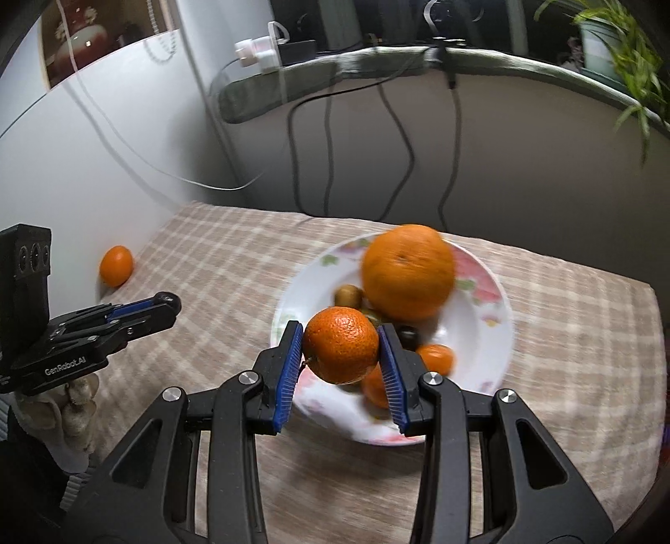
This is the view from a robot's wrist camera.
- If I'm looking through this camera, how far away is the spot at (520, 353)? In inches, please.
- ~6.2 in
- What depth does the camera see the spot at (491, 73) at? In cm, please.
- ~19.9 cm
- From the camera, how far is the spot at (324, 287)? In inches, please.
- ~8.7 in
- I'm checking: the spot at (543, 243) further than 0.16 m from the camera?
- yes
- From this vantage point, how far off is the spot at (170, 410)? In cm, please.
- ~5.6 cm
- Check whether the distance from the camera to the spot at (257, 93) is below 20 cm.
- no
